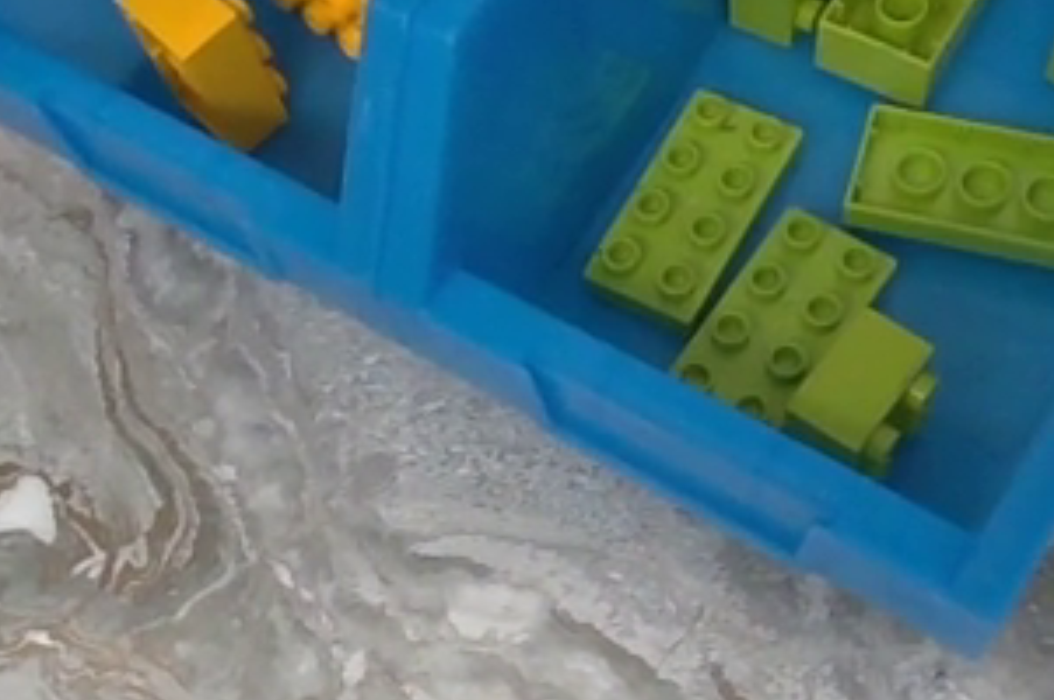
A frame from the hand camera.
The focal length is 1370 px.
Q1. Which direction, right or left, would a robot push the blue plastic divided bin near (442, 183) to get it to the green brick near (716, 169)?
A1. Right

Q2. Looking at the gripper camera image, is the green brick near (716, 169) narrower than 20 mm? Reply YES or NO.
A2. NO

